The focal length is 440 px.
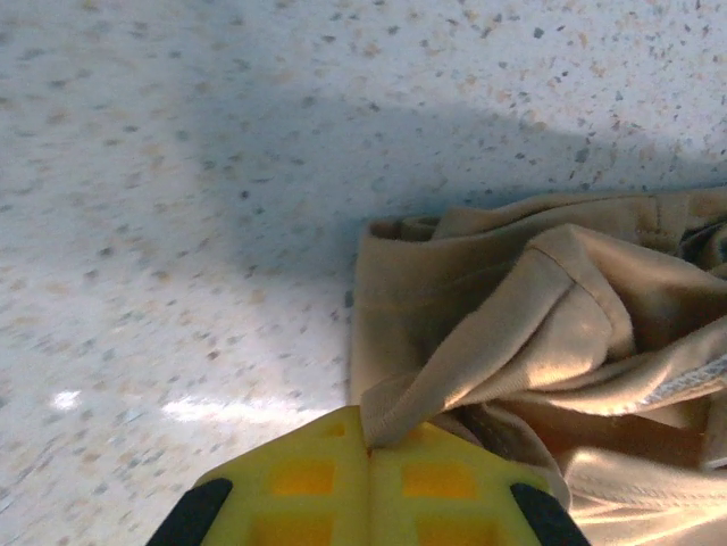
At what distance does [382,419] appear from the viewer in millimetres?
80

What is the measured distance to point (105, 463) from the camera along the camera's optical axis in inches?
4.85

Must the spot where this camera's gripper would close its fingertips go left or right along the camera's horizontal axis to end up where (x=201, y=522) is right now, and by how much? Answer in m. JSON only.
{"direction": "left", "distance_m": 0.021}

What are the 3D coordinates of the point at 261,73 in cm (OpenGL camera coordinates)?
(-2.5, 4.8, -10.6)

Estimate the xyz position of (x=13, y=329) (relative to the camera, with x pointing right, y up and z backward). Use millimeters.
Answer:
(-86, -14, -107)

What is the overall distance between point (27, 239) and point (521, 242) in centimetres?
12.5

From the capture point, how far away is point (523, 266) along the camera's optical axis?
99 mm

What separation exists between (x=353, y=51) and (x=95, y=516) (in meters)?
0.15

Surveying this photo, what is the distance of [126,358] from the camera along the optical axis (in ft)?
0.38

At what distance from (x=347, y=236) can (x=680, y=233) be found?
0.360 ft

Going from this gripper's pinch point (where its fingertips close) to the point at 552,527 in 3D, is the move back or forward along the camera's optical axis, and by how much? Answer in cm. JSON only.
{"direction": "back", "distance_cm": 4.0}

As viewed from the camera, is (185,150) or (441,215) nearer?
(185,150)

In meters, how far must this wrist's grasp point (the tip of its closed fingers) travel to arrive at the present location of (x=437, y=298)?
0.04

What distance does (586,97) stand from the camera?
0.13 m

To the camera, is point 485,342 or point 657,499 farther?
point 657,499

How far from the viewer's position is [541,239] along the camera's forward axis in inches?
4.02

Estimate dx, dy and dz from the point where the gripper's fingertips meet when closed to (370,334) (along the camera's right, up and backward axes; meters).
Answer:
(0.001, 0.016, -0.034)

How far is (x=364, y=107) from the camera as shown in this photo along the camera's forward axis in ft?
0.38

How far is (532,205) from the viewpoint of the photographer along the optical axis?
129 millimetres

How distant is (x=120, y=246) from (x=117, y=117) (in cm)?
3.0

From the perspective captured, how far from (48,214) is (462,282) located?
10.5cm

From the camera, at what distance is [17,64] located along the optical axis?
93 mm

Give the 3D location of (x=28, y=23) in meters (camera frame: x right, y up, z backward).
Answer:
(-0.070, 0.052, -0.092)

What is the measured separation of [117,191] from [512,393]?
0.344 ft
